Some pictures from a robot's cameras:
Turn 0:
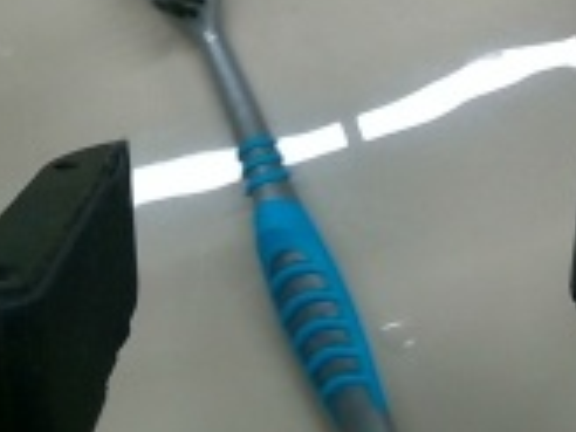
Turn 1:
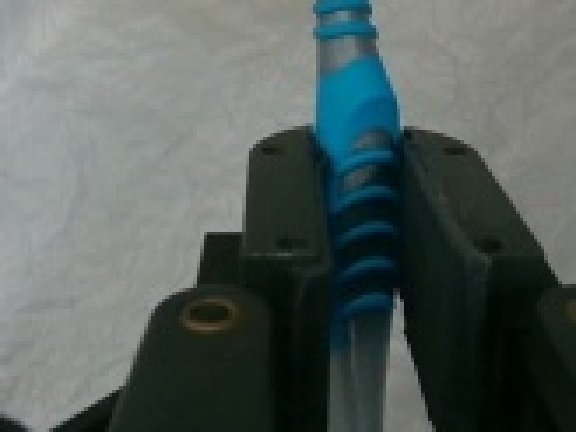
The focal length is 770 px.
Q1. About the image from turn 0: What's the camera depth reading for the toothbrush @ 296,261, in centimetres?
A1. The camera is 13.2 centimeters from the toothbrush @ 296,261.

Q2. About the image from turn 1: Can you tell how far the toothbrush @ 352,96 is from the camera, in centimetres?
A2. Roughly 9.4 centimeters from the viewpoint.

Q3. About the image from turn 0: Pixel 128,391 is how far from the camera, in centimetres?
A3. 14.3 centimeters.

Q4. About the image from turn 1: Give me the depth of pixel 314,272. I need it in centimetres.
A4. 7.5 centimeters or so.

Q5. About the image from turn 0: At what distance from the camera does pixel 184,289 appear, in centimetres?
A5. Looks like 14.6 centimeters.

